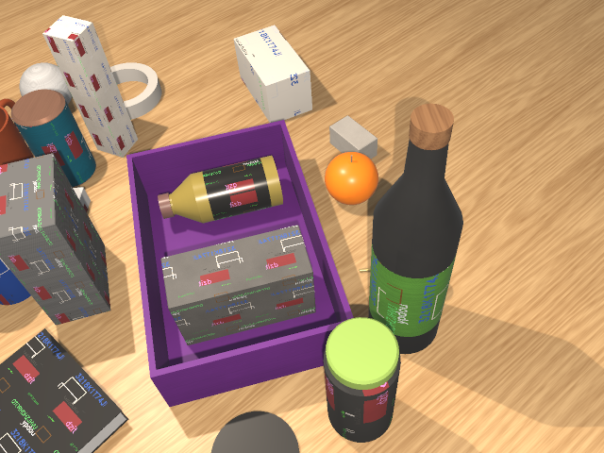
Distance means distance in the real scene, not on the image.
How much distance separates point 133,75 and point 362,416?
65.5cm

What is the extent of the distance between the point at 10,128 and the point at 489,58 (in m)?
0.693

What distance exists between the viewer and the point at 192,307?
596 millimetres

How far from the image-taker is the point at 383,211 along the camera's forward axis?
50.1 centimetres

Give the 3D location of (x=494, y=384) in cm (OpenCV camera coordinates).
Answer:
(19.6, 16.1, 61.5)

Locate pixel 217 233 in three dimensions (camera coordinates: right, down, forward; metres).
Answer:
(-0.105, 0.009, 0.751)

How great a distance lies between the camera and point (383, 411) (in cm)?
53.2

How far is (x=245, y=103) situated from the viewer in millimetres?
898

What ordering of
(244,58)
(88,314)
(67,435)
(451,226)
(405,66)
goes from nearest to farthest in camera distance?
(451,226), (67,435), (88,314), (244,58), (405,66)

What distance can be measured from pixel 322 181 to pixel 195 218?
17.5 centimetres

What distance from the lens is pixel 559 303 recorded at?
66.6cm

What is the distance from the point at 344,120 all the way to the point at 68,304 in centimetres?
41.7

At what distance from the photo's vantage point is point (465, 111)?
0.857 meters

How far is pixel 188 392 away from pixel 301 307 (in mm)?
147

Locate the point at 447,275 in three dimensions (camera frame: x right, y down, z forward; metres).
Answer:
(0.130, 0.043, 0.540)

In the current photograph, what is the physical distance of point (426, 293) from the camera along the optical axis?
21.43 inches

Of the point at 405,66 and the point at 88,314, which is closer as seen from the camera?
the point at 88,314

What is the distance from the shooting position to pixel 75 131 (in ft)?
2.528

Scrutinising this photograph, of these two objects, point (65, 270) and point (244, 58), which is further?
point (244, 58)

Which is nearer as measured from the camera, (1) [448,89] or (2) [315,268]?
(2) [315,268]

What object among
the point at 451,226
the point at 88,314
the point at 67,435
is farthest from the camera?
the point at 88,314

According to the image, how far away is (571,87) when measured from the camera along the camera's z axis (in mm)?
874

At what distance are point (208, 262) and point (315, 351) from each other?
0.141 metres
